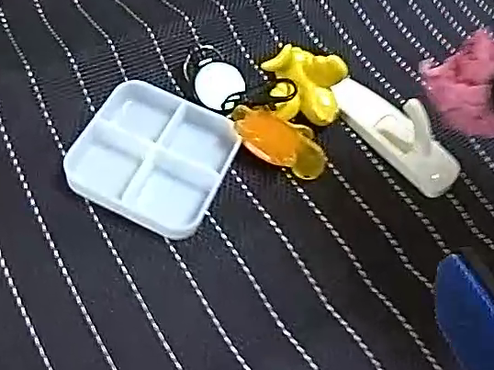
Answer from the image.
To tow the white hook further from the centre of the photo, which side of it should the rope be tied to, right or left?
right

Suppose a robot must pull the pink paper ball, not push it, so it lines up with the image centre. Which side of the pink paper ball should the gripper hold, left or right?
left

